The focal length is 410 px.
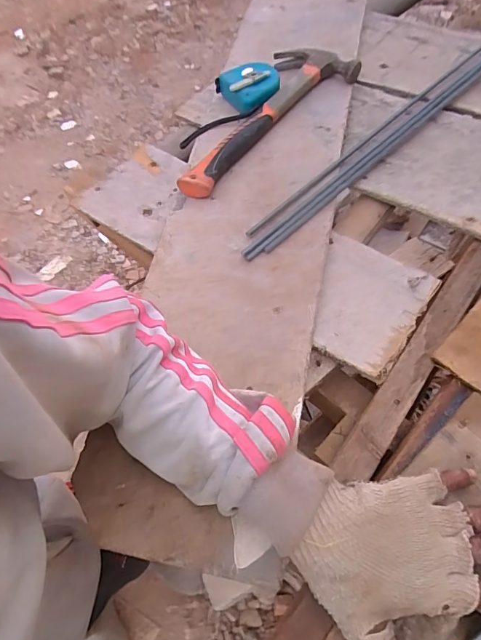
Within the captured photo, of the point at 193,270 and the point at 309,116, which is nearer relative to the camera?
the point at 193,270

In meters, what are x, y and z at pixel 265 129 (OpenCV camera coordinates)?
(0.035, -0.266, 0.577)

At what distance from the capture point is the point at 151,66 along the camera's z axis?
227.8cm

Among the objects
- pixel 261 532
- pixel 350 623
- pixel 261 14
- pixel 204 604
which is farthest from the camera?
pixel 204 604

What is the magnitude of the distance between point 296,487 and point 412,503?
9.1 centimetres

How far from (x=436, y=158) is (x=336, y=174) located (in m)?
0.140

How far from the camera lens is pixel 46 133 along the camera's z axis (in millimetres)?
2093

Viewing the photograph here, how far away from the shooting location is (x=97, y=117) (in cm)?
212.3

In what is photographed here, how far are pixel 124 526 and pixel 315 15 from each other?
879 mm

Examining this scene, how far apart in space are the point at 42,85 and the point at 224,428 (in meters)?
2.607

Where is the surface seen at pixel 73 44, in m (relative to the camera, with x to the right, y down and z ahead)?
(-0.907, -1.505, 2.261)

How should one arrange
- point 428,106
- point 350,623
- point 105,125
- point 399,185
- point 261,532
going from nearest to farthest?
point 350,623 → point 261,532 → point 399,185 → point 428,106 → point 105,125

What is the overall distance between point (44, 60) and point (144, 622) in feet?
8.518

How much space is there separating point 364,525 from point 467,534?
3.13 inches

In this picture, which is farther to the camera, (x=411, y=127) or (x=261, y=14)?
(x=261, y=14)

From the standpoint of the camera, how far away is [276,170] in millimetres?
549

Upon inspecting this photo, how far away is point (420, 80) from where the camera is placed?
62.6cm

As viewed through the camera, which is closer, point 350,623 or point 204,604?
point 350,623

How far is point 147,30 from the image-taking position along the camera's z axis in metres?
2.228

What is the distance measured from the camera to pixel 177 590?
1166mm

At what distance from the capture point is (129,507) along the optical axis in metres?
0.369

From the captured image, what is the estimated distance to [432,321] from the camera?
434 millimetres

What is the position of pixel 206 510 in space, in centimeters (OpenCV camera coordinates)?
(-3.0, 16.7, 36.5)
